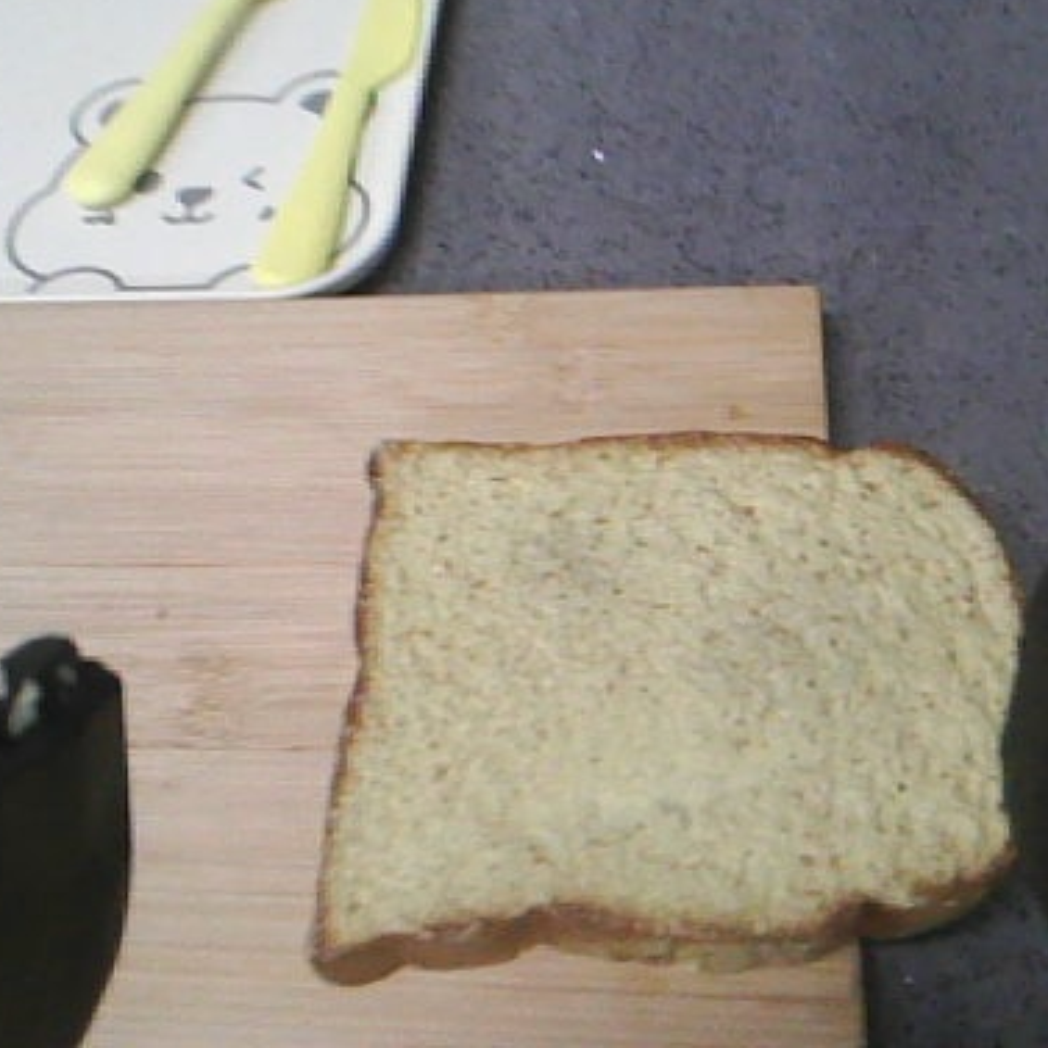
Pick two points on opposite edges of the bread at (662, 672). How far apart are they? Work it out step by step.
Real span ≈ 11.5 cm
Opposite edges: (655, 438), (671, 960)
Apparent span = √((671 - 655)² + (960 - 438)²) = 522 px
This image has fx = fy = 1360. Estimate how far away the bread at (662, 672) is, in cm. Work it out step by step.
Depth = focal length × real span / apparent span = 1360 × 11.5 / 522 = 30.0 cm
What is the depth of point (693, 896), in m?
0.26
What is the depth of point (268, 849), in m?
0.29
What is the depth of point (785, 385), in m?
0.35
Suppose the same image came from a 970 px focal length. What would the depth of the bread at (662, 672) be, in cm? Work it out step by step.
Depth = focal length × real span / apparent span = 970 × 11.5 / 522 = 21.4 cm
